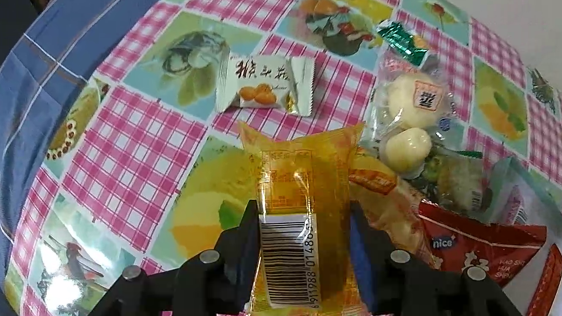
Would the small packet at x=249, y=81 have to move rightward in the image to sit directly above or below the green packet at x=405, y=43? Yes
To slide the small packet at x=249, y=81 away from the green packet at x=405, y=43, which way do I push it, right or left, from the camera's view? Left
